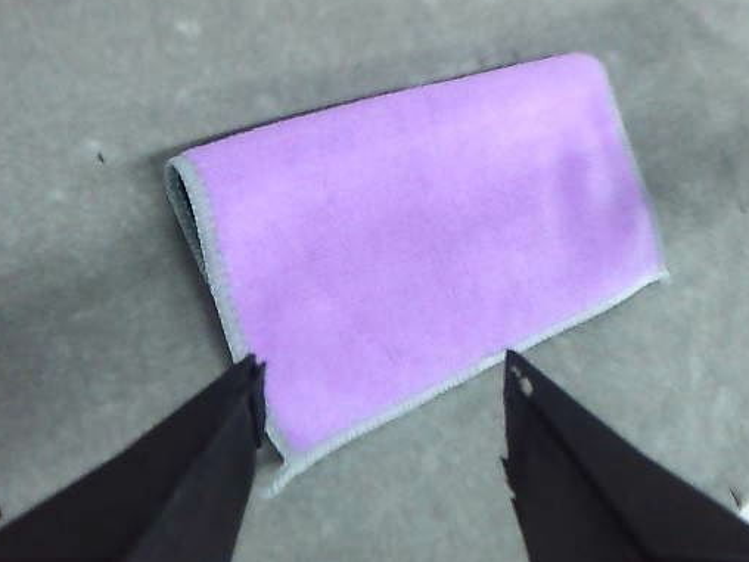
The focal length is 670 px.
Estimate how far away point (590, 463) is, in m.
0.087
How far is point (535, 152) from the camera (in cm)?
33.8
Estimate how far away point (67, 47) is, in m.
0.266
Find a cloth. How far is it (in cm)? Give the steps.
Location: (384, 241)
Endpoints: (374, 98), (470, 375)
Size in the image = sqrt((470 - 374)^2 + (375 - 98)^2) = 293 px
Real size ≈ 13.0 cm
Depth = focal length * real size / size in the image = 670 * 13.0 / 293 = 29.7 cm
